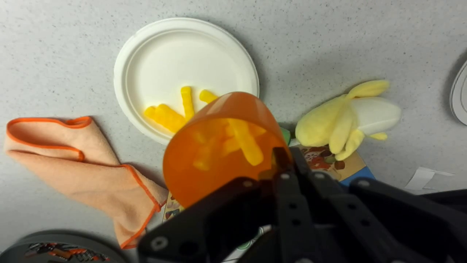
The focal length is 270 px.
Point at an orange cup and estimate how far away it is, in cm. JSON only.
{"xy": [205, 159], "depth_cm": 19.5}
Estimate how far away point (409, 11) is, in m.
0.303
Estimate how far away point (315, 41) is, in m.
0.318
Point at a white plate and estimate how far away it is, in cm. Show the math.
Position in the image: (182, 52)
Edges: (119, 104), (238, 41)
Apparent span = √((238 − 119)² + (104 − 41)²) = 135 px
True span ≈ 16.8 cm
Depth = focal length × true span / apparent span = 270 × 16.8 / 135 = 33.6 cm
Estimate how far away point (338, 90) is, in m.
0.356
